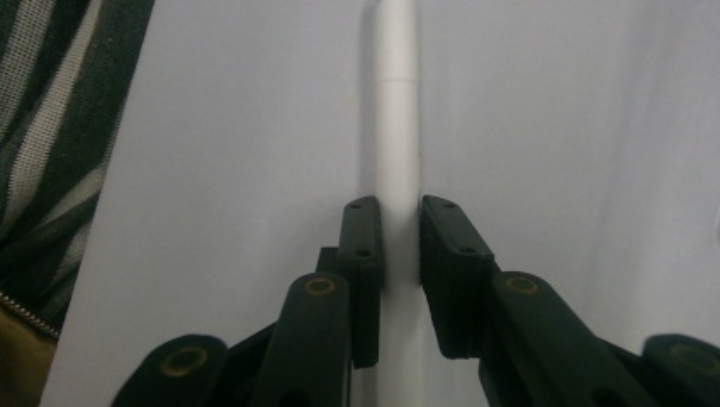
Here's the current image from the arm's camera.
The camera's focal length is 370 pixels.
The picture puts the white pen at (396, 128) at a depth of 9.2 cm.
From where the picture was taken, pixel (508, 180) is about 11.6 cm away.
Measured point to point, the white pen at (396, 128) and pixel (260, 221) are 4.9 cm apart.
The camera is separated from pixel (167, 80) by 10.9 cm.
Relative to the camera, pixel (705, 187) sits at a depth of 12.1 cm.
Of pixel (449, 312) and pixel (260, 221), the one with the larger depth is pixel (260, 221).
